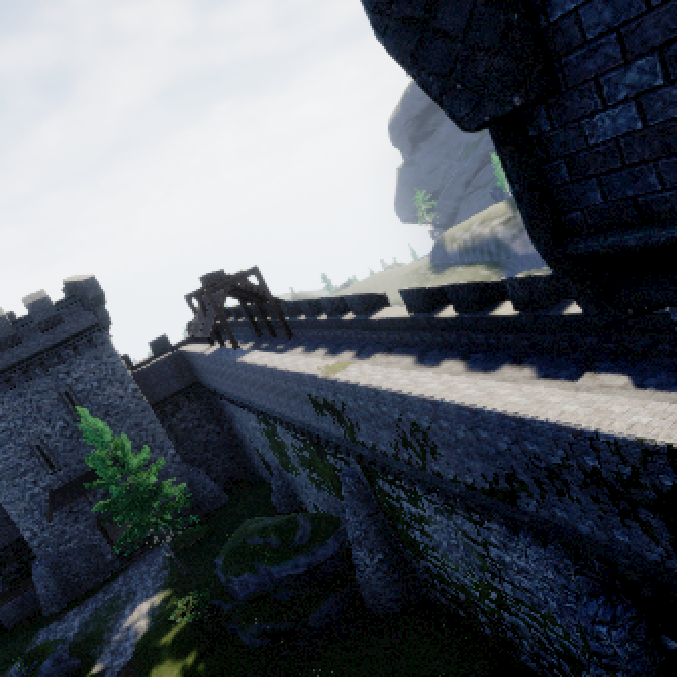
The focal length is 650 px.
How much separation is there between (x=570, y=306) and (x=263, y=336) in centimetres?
2725

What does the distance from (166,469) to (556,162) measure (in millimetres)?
42704

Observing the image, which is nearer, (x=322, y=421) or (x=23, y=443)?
(x=322, y=421)

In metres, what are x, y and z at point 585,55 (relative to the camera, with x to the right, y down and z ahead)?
(1.19, -1.35, 3.05)

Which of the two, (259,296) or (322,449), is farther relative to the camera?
(259,296)

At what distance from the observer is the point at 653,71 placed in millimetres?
2785

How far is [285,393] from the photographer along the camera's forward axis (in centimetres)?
2550

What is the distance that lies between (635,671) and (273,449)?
26843 millimetres

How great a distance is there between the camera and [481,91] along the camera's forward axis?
3.38 meters

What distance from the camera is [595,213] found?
3454mm

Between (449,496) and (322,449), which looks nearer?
(449,496)

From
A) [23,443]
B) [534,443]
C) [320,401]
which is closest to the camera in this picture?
[534,443]

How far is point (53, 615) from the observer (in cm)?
3973

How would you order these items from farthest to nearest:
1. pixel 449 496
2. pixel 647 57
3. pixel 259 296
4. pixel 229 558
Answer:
pixel 259 296 → pixel 229 558 → pixel 449 496 → pixel 647 57

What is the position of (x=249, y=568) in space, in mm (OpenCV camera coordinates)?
(-3781, 10083, 28208)

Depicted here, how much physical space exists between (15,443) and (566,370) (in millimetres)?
35562

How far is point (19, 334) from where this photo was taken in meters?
39.6

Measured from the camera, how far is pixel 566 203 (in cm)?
360

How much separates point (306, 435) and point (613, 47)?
83.9 feet

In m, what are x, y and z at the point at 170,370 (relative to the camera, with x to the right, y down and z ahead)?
(-11.40, 2.35, 45.67)

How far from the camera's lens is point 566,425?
10187 millimetres

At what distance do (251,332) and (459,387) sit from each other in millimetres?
30459

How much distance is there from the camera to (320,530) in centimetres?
2849
